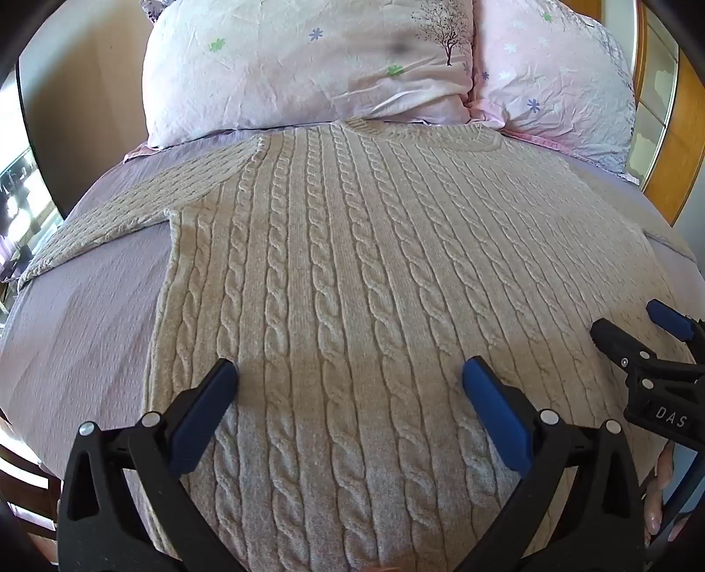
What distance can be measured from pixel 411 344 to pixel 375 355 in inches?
0.70

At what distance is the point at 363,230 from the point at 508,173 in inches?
7.12

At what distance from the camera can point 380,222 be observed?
0.612 feet

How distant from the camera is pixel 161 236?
7.63 inches

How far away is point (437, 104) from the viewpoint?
316mm

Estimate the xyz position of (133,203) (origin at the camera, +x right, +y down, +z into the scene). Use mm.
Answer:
(-245, -99, 230)

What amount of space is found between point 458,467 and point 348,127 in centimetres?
35.2

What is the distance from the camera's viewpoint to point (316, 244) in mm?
173

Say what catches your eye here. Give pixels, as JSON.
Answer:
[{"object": "wall", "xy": [88, 88]}, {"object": "lilac cover", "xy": [79, 334]}, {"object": "cream cable-knit sweater", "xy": [352, 273]}]

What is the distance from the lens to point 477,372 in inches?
3.72

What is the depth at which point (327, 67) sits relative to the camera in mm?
263

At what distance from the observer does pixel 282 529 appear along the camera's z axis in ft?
0.260

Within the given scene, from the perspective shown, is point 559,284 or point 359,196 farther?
point 359,196

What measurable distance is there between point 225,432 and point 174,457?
5.3 centimetres

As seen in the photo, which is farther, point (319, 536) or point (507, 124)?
point (507, 124)

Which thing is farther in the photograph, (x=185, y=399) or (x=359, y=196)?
(x=359, y=196)

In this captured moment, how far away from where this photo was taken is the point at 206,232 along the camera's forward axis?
0.592ft

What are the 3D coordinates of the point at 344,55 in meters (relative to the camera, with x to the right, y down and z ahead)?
(-0.018, -0.288, 0.256)
